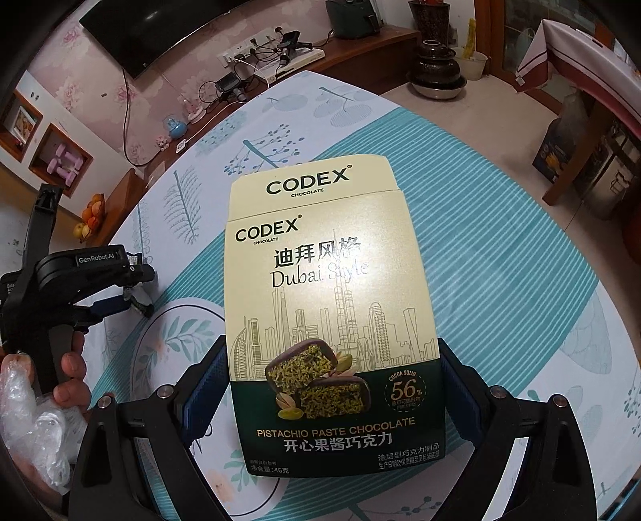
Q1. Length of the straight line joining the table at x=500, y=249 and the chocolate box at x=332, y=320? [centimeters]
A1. 11.4

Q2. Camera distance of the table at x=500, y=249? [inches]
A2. 4.9

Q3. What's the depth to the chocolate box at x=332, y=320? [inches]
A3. 3.6

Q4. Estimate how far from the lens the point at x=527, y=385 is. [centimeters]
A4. 9.5

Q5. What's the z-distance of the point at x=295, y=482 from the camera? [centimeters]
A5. 11.3

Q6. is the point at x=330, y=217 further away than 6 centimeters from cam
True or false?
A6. True.

